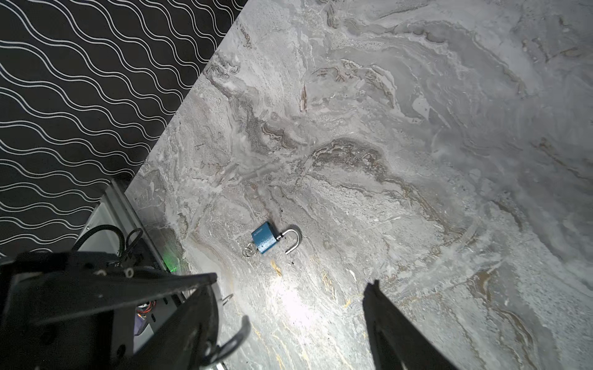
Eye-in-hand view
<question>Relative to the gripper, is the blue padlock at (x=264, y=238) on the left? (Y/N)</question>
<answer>Y</answer>
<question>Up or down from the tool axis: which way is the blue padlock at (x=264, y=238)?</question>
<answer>down</answer>
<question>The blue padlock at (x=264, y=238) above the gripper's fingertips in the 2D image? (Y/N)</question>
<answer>Y</answer>
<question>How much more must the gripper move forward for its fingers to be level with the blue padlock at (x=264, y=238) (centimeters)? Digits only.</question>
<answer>20.1</answer>
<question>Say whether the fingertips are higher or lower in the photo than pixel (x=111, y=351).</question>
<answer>higher</answer>
